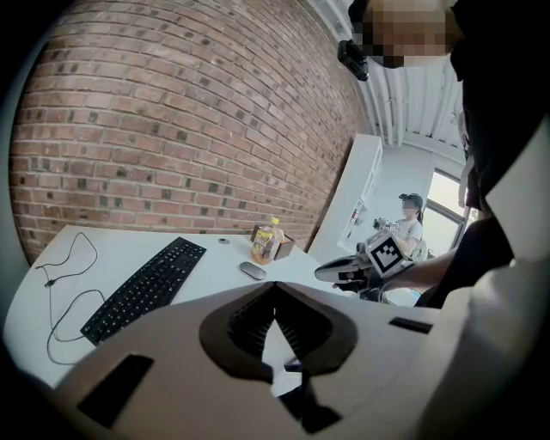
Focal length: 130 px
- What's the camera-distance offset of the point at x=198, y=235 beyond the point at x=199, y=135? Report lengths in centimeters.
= 14.1
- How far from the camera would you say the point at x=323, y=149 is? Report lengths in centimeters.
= 94.7
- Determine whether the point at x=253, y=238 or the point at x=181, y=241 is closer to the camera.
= point at x=181, y=241
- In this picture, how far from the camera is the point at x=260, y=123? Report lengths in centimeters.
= 55.4
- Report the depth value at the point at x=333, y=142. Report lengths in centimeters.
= 98.4
